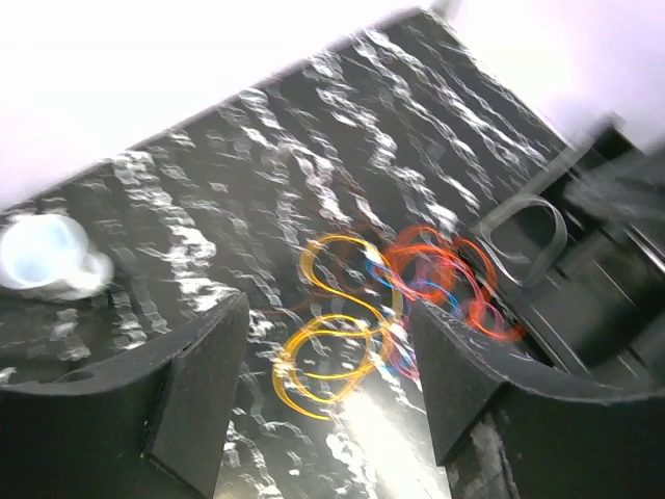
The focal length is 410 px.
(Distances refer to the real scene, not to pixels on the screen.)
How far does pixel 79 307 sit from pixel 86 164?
0.680 feet

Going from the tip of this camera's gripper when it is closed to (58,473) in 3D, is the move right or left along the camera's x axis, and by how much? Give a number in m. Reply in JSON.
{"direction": "left", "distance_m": 0.034}

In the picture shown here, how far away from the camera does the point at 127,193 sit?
1.835 feet

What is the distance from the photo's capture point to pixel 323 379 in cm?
49.6

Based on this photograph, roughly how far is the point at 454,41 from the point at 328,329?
540 mm

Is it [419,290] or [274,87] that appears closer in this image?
[419,290]

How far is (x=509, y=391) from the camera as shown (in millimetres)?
72

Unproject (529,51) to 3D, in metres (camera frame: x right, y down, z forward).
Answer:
(0.337, -0.348, 0.692)

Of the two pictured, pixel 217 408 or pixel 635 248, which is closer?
pixel 217 408

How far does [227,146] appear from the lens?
0.596 meters

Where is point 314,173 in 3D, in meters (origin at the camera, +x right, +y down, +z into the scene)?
(-0.029, -0.117, 0.590)

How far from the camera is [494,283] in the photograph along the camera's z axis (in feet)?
1.733

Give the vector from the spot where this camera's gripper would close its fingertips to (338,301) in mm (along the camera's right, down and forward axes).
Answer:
(7, 44, 380)

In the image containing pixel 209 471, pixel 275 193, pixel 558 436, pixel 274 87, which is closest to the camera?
pixel 558 436

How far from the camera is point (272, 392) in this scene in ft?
1.600

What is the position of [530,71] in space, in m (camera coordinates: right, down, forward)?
(0.348, -0.323, 0.710)

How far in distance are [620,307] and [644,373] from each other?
8.8cm

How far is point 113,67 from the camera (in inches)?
19.25

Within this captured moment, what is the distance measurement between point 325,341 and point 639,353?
0.361 meters

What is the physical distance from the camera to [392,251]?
1.829 ft

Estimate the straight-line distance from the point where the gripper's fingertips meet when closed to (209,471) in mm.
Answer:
65

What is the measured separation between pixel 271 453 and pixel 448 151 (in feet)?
1.587

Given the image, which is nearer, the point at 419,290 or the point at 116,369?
the point at 116,369

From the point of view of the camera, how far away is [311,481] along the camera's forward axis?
1.505ft

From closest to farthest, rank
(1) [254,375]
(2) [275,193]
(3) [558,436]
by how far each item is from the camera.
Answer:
(3) [558,436] < (1) [254,375] < (2) [275,193]

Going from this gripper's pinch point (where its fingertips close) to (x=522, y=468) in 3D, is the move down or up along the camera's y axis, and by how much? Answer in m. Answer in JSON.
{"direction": "down", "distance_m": 0.017}

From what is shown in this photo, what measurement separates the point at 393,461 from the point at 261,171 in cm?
41.8
